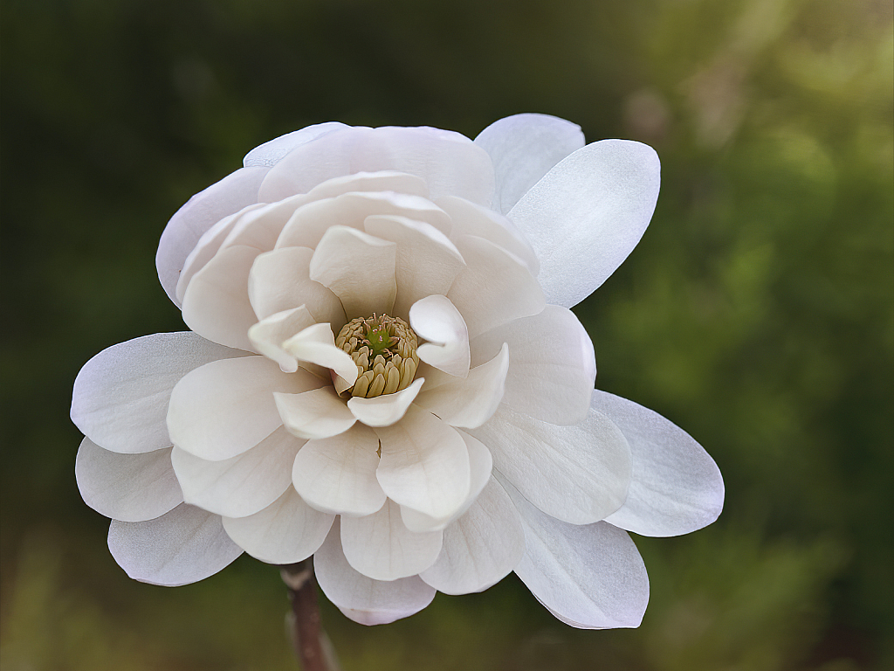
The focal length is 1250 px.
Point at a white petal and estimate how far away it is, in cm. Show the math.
Location: (387, 154)
Endpoints: (271, 170), (489, 161)
Apparent size = sqrt((489 - 271)^2 + (170 - 161)^2) = 218 px
Real size ≈ 3.2 cm
Depth = focal length * real size / apparent size = 1250 * 3.2 / 218 = 18.3 cm
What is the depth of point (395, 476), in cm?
18.7
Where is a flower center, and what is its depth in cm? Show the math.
Location: (380, 353)
Endpoints: (367, 317), (394, 392)
Apparent size = sqrt((394 - 367)^2 + (392 - 317)^2) = 80 px
Real size ≈ 1.3 cm
Depth = focal length * real size / apparent size = 1250 * 1.3 / 80 = 20.3 cm
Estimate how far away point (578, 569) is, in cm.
19.6
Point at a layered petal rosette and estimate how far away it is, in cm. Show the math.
Location: (394, 378)
Endpoints: (76, 401), (688, 437)
Apparent size = sqrt((688 - 76)^2 + (437 - 401)^2) = 613 px
Real size ≈ 9.4 cm
Depth = focal length * real size / apparent size = 1250 * 9.4 / 613 = 19.2 cm
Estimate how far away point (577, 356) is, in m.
0.182
